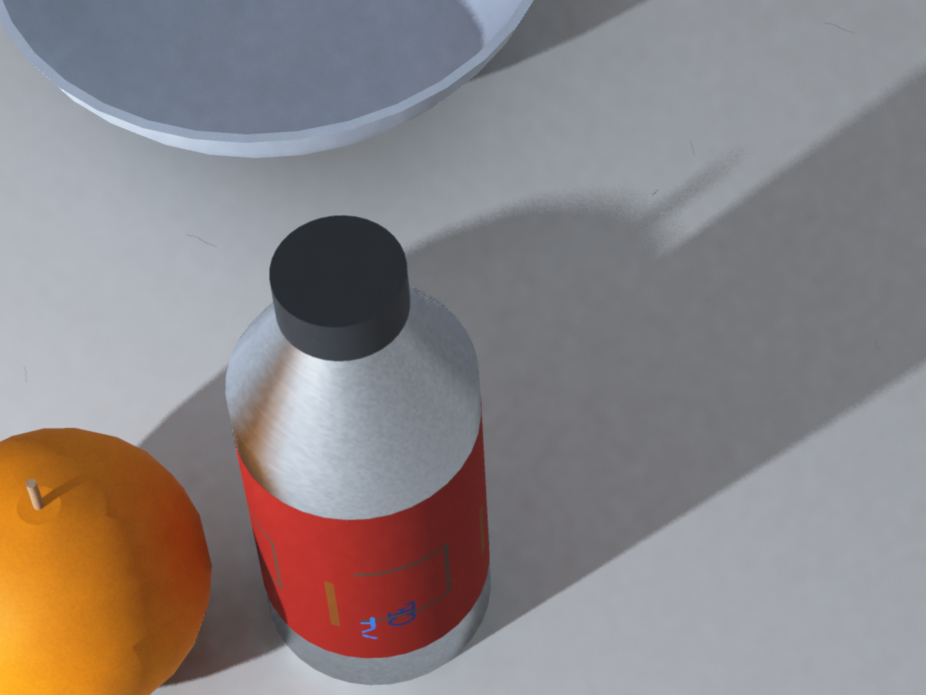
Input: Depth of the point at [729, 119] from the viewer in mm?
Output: The point at [729, 119] is at a depth of 752 millimetres.
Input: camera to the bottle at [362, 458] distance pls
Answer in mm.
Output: The range from the camera to the bottle at [362, 458] is 569 millimetres.
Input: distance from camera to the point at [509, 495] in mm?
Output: The point at [509, 495] appears at a camera distance of 683 millimetres.
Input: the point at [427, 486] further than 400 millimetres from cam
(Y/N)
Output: Y
